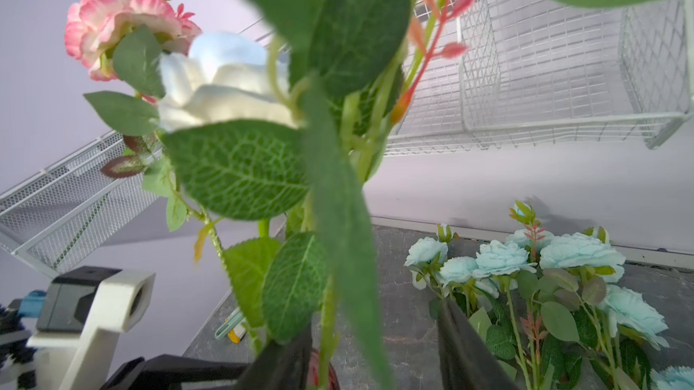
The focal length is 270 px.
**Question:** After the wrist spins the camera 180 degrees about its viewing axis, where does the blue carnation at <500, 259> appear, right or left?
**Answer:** left

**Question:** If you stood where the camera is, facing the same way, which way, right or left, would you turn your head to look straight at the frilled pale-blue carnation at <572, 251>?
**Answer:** right

